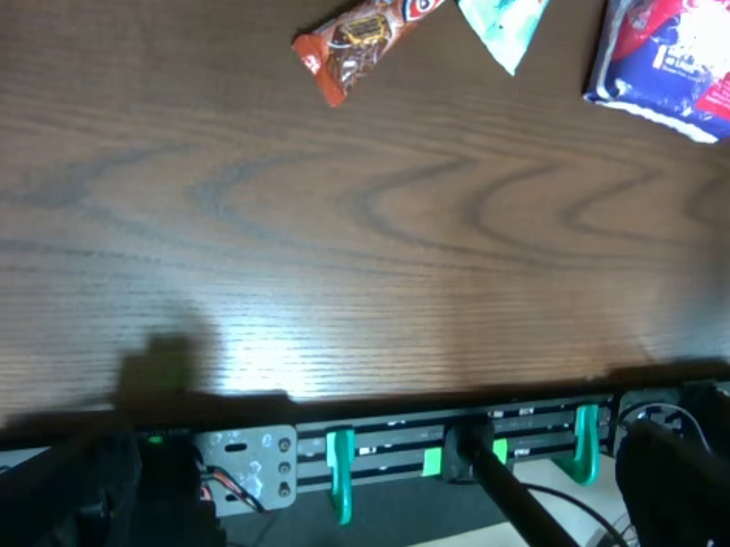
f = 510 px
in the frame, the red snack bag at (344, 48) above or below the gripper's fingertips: above
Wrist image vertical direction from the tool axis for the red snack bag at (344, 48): up
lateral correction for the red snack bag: left
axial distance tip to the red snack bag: 31.1 cm
